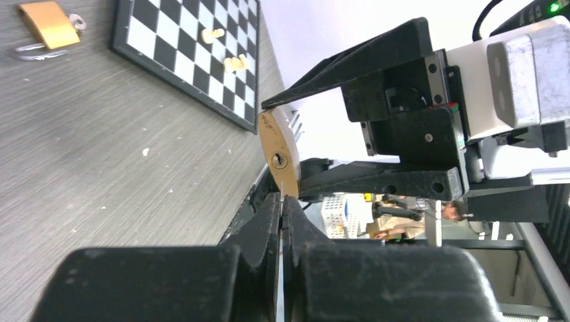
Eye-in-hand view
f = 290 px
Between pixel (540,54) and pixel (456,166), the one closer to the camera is pixel (540,54).
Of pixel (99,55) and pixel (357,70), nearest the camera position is pixel (357,70).
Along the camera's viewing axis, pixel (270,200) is 12.6 centimeters out.
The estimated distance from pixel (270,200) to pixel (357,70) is 11.9 centimeters.
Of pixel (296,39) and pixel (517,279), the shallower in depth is pixel (296,39).
